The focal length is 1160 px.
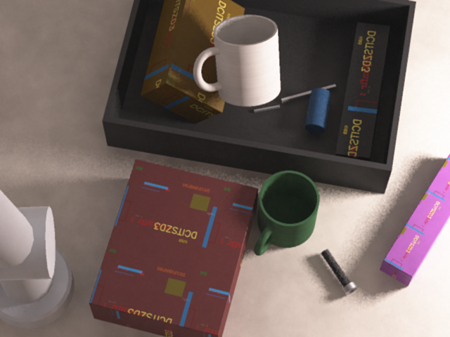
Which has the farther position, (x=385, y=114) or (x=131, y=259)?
(x=385, y=114)

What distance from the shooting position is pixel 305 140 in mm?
1578

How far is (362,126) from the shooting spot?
1.542m

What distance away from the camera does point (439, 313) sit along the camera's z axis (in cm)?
147.9

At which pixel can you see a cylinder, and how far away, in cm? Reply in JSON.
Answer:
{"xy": [318, 111], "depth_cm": 156.4}

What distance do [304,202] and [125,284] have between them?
272 millimetres

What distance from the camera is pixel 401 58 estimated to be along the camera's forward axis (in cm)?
155.4

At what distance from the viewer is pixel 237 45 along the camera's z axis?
4.761ft

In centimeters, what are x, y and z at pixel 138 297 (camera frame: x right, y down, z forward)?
(-10.6, 15.8, 142.0)

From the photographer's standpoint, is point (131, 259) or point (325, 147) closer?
point (131, 259)

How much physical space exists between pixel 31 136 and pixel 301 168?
37.1 cm

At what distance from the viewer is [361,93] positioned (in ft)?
5.131

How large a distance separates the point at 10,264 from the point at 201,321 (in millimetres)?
254

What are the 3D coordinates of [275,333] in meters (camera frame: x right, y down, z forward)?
(0.064, 0.210, 1.467)

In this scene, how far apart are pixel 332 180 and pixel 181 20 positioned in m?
0.294

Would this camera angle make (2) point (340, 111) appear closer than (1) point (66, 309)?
No

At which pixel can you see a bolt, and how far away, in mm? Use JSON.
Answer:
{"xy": [339, 272], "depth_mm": 1487}

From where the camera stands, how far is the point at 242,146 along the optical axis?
149.7cm

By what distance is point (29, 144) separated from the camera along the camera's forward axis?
1577mm
